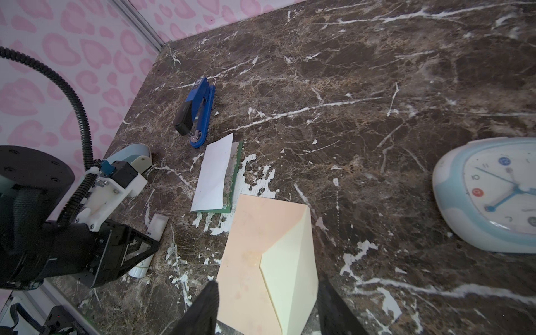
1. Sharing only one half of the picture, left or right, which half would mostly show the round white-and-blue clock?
right
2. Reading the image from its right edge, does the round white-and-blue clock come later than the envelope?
no
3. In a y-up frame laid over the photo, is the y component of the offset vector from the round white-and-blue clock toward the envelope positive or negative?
negative
